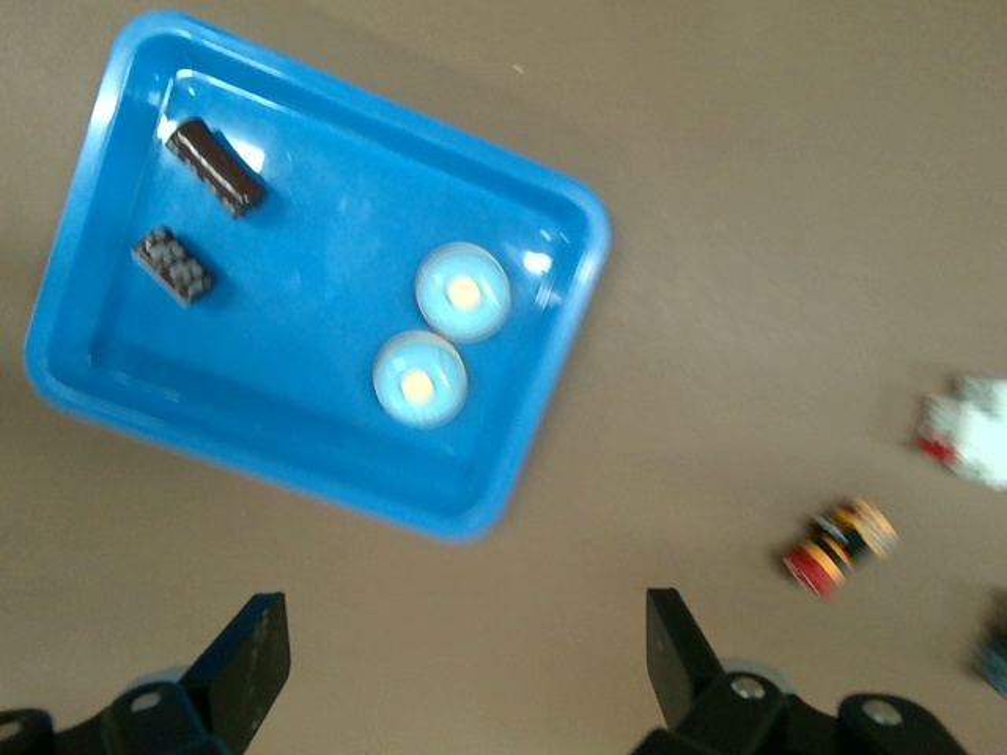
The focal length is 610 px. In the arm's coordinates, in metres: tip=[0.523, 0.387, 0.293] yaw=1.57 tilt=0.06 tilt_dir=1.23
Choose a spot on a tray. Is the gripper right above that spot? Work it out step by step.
Tray: at (249, 378)
Spot straight below the gripper: (467, 408)
Gap right in the image ~ -0.156 m
Gap up in the image ~ 0.026 m
Image right, in the arm's axes = (cos(yaw), sin(yaw)) = (cos(1.57), sin(1.57)) = (0.001, 1.000)
Image up, in the arm's axes = (-sin(yaw), cos(yaw)) = (-1.000, 0.001)
Move = gap right * image right + gap up * image up = -0.156 * (0.001, 1.000) + 0.026 * (-1.000, 0.001) = (-0.026, -0.156) m
Target = tip + move = (0.523, 0.387) + (-0.026, -0.156) = (0.497, 0.231) m
Distance to move = sqrt((-0.026)**2 + (-0.156)**2) = 0.158 m
Lined up (within 0.02 m)? 0.158 >= 0.02, so no
